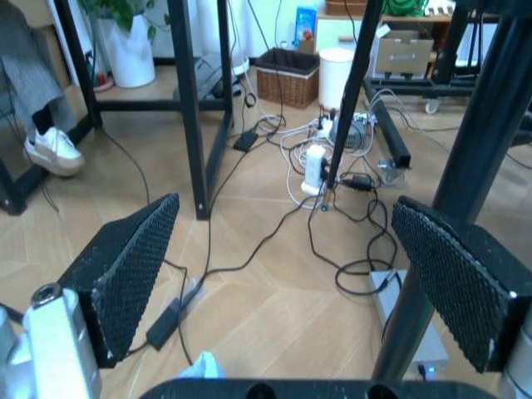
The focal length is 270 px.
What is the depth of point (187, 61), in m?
0.878
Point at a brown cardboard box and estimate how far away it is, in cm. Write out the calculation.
Position in the image: (405, 50)
Opposite edges: (378, 51), (429, 53)
Size in the image = sqrt((429 - 378)**2 + (53 - 51)**2) = 51 px
Real size ~ 35.4 cm
Depth = focal length * real size / size in the image = 270 * 35.4 / 51 = 187.4 cm
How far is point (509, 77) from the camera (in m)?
0.247
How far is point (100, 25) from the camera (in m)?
2.007
